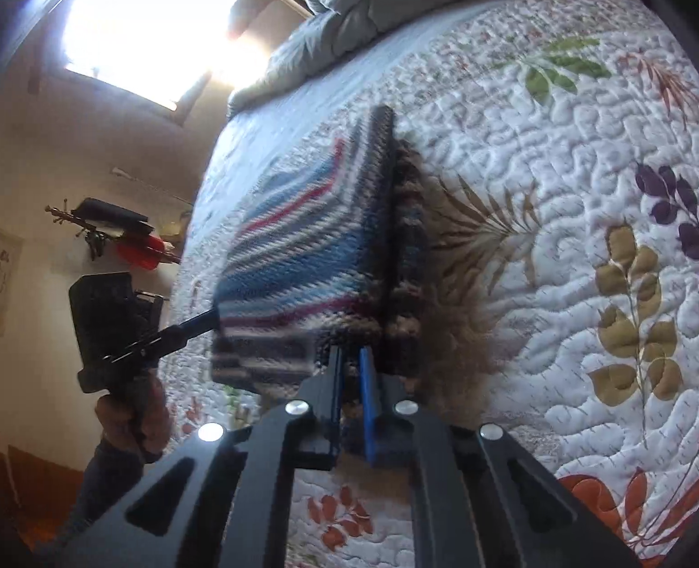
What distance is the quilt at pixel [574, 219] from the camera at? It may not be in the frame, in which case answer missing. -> About 11.6 cm
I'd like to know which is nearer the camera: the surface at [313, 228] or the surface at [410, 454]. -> The surface at [410, 454]
